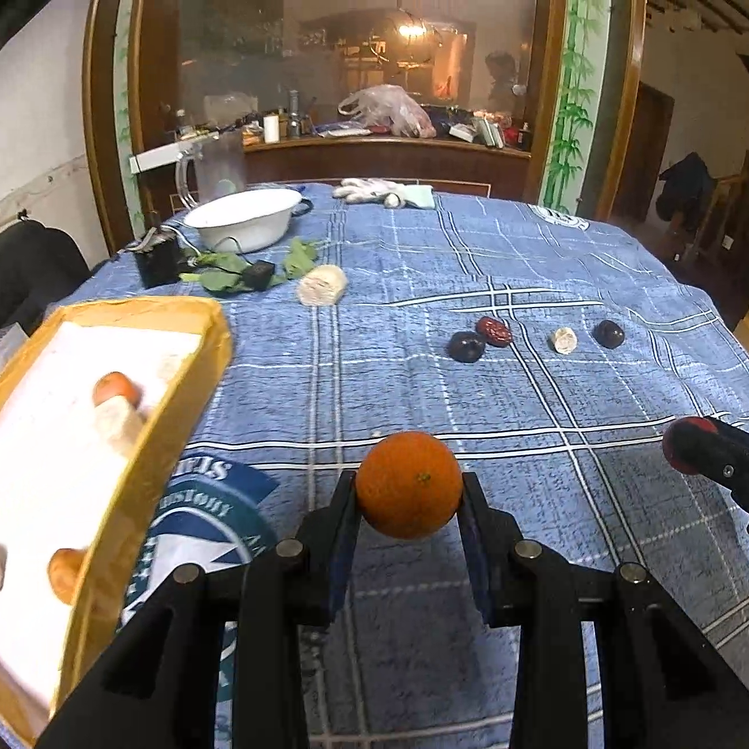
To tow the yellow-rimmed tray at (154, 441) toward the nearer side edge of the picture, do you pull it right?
no

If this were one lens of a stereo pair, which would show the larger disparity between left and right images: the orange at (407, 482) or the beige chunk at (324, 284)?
the orange

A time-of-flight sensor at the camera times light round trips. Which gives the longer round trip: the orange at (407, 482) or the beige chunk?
the beige chunk

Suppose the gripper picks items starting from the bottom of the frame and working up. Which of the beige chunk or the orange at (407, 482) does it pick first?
the orange

